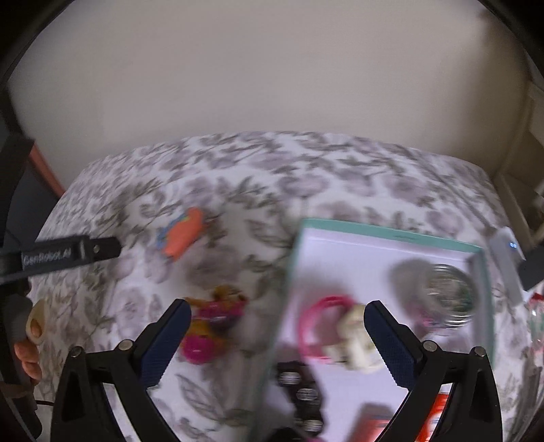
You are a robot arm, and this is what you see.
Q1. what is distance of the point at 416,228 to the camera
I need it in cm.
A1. Close to 22.0 cm.

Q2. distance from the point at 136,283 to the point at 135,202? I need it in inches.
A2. About 6.8 in, straight-line.

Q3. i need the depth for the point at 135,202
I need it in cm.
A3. Depth: 31.9 cm.

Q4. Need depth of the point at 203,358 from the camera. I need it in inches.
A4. Roughly 6.0 in from the viewpoint.

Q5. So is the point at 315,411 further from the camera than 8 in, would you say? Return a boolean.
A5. False

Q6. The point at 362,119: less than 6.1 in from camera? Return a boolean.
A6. False

